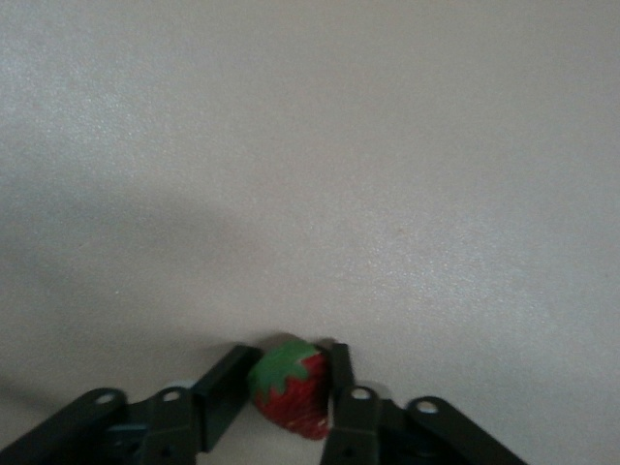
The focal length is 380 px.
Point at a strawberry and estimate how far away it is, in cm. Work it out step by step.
Pixel: (289, 393)
Edge pixels: (286, 428), (290, 340)
Apparent span = sqrt((290 - 286)^2 + (428 - 340)^2) = 88 px
Physical span ≈ 3.1 cm
Depth = focal length * physical span / apparent span = 380 * 3.1 / 88 = 13.4 cm
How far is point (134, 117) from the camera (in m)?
0.145
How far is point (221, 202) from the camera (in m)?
0.150
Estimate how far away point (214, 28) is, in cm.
15.0
